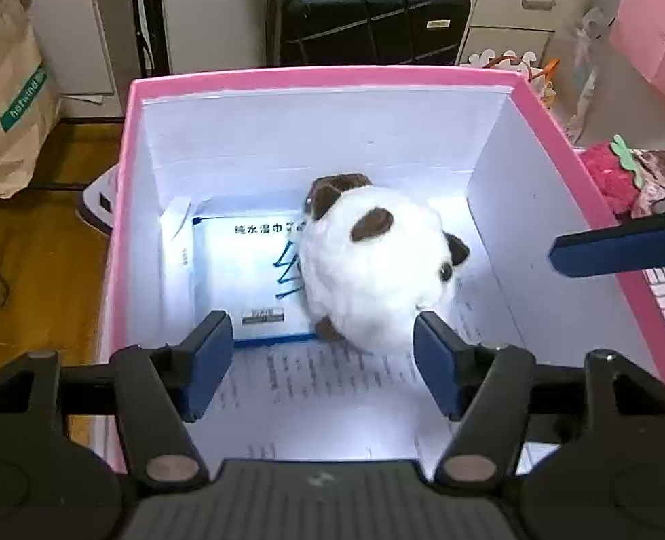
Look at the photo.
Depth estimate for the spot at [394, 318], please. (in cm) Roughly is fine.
About 21 centimetres.
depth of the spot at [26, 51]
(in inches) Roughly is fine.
About 32 inches.
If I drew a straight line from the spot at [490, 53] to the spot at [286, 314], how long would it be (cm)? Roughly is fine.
About 114 centimetres.
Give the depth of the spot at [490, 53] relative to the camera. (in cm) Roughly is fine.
About 115 centimetres.
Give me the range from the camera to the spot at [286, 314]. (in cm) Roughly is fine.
About 26 centimetres.
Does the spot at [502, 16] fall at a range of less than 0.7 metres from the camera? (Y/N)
N.
